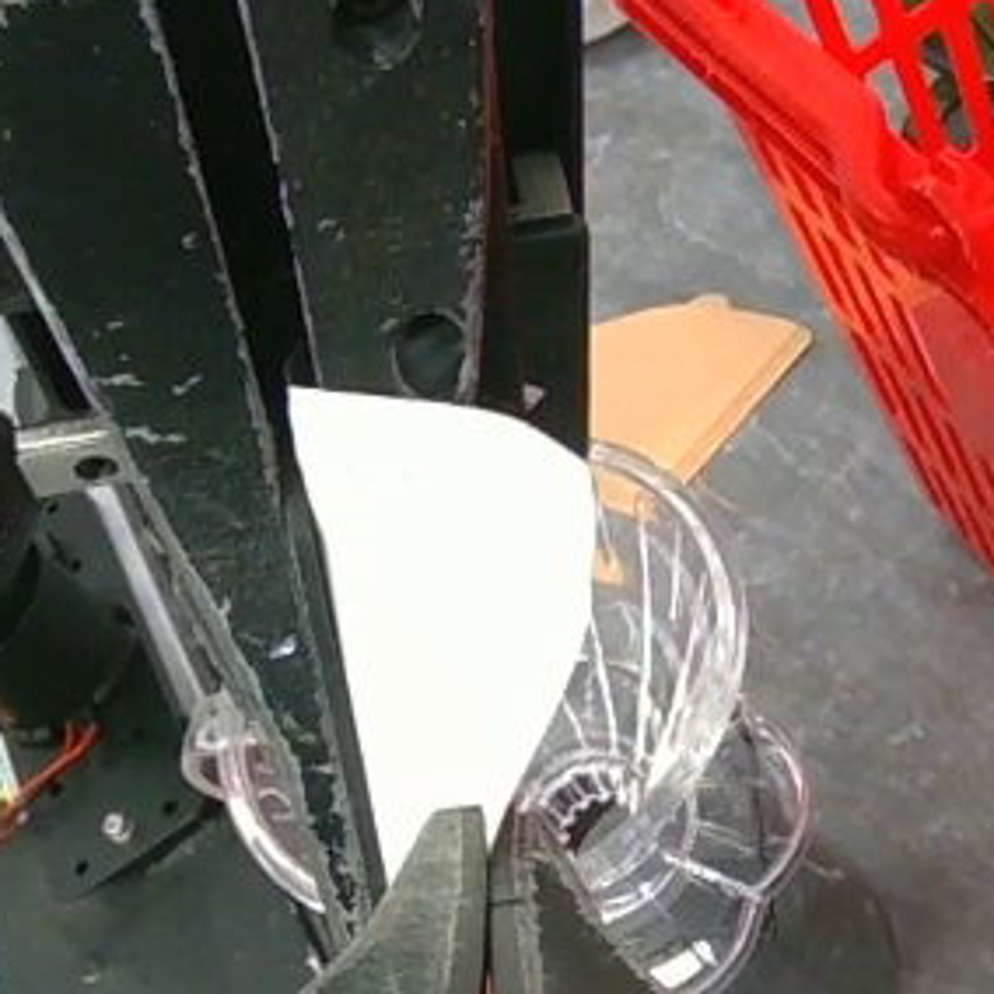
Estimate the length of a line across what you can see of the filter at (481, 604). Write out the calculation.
Real size ≈ 2.7 cm
Edge pixels: (338, 635), (588, 582)
Size in pixels = √((588 - 338)² + (635 - 582)²) = 256 px
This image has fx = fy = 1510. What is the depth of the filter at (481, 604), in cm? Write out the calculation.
Distance from the camera = focal length × real size / size in pixels = 1510 × 2.7 / 256 = 15.9 cm
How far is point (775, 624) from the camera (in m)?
0.506
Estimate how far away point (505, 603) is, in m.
0.152
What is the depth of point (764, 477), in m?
0.537
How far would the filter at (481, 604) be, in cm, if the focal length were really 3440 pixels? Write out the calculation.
Distance from the camera = focal length × real size / size in pixels = 3440 × 2.7 / 256 = 36.3 cm
